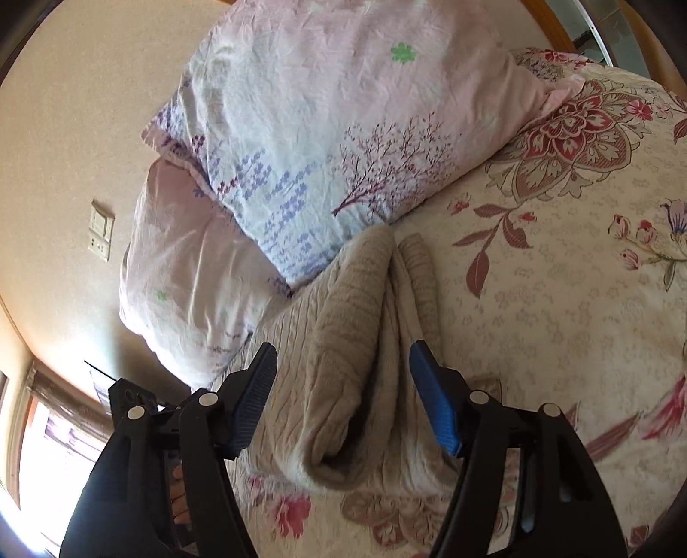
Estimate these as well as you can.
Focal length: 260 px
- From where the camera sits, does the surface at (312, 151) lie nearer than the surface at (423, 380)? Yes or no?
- No
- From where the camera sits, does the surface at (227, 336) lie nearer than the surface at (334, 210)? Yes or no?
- No
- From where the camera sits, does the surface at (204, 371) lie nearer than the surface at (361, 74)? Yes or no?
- No
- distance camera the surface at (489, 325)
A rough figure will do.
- About 14 cm
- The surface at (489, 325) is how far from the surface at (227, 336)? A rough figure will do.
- About 43 cm
